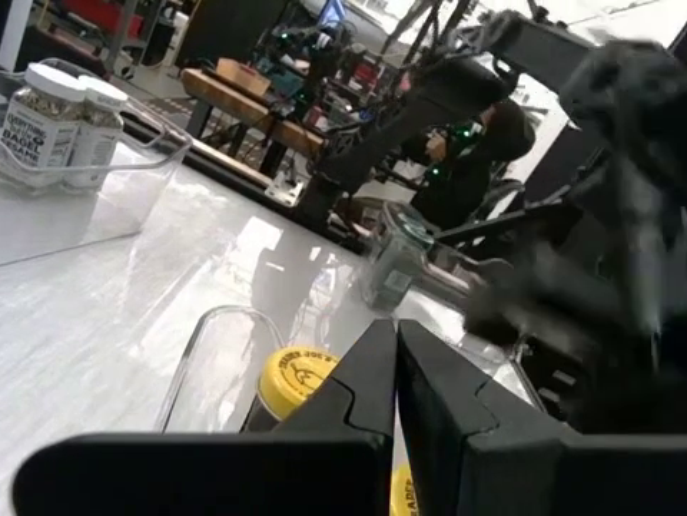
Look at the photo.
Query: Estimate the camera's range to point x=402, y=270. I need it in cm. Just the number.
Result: 60.8
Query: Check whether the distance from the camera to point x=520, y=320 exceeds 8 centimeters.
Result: Yes.
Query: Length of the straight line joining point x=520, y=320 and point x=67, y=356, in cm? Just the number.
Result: 28.1
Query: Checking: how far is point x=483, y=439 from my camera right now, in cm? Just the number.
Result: 5.6
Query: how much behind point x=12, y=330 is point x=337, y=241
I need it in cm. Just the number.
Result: 46.9
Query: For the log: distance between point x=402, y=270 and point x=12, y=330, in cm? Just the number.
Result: 42.5
